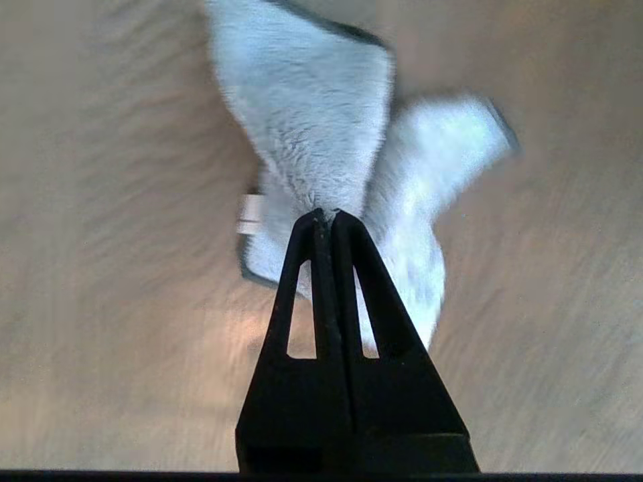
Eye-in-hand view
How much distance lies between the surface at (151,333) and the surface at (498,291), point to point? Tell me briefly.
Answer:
Looks like 221 mm.
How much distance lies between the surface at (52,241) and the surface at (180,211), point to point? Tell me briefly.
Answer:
Looks like 60 mm.
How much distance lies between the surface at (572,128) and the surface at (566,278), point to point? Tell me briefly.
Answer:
Looks like 105 mm.
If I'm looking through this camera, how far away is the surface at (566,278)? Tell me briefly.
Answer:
Its depth is about 311 mm.
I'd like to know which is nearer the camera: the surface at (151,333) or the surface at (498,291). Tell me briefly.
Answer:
The surface at (151,333) sits closer.
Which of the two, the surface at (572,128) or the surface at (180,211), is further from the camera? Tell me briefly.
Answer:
The surface at (572,128) is farther.
